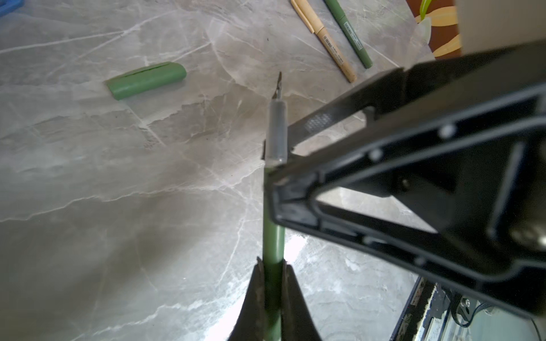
**Between the tan pen at pixel (325, 40) and the green pen at pixel (273, 236), which is nearer the lens?**
That's the green pen.

**I'd like to know the distance between the tan pen at pixel (325, 40) and the green pen at pixel (273, 236).**
Estimated: 27.1 centimeters.

**Compute the depth of the surface at (421, 291) in camera coordinates.**
Around 26.8 centimeters.

**Kindly provide the distance between the surface at (153, 47) and the surface at (74, 203).**
About 13.3 centimeters apart.

**depth check: the surface at (238, 57) beyond the surface at (385, 12)? (Y/N)**
N

